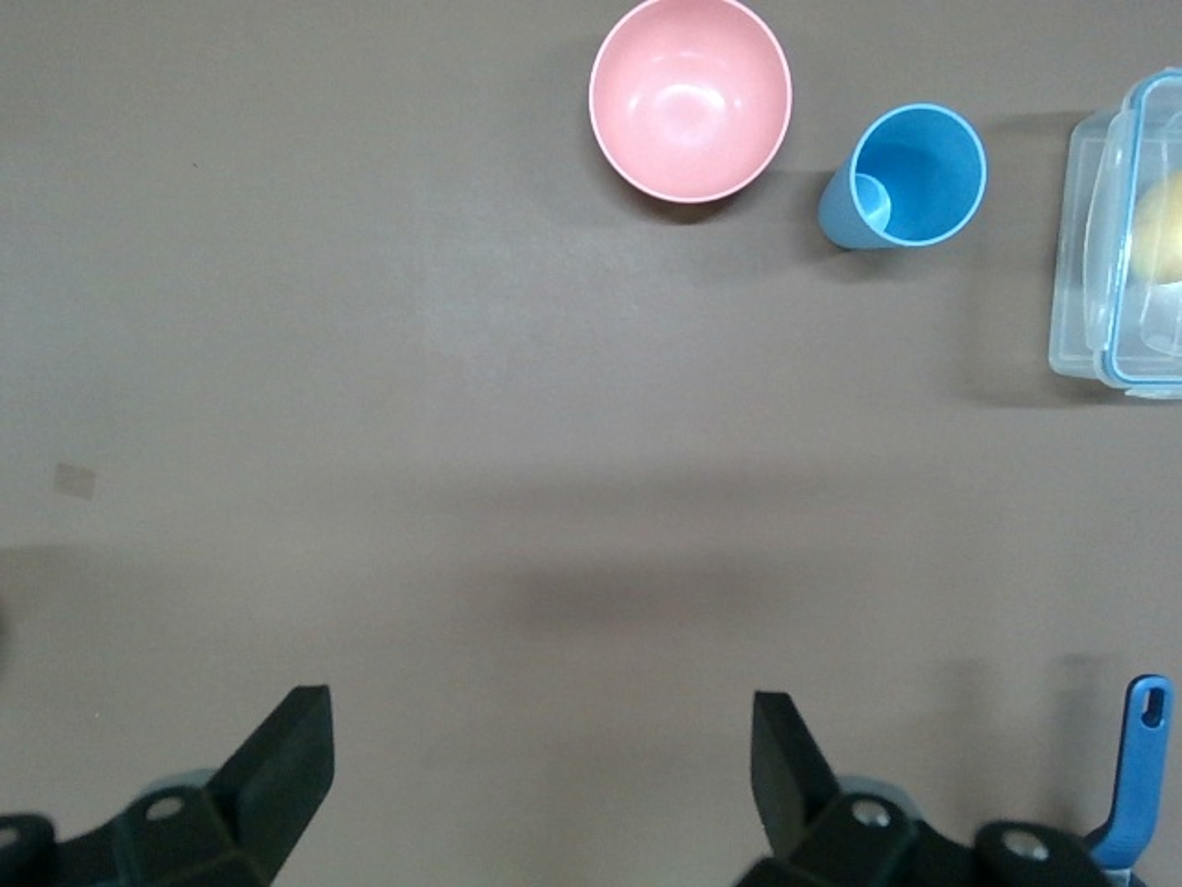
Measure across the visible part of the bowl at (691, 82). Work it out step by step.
True size ≈ 13.3 cm
Edge pixels: (590, 101), (791, 101)
Size in the image = 791 - 590 = 201 px
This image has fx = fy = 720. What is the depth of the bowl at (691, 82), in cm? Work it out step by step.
Depth = focal length * true size / size in the image = 720 * 13.3 / 201 = 47.6 cm
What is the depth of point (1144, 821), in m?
0.502
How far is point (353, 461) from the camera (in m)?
0.550
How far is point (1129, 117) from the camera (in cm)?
45.4
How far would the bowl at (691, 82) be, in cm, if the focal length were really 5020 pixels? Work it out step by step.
Depth = focal length * true size / size in the image = 5020 * 13.3 / 201 = 332.2 cm
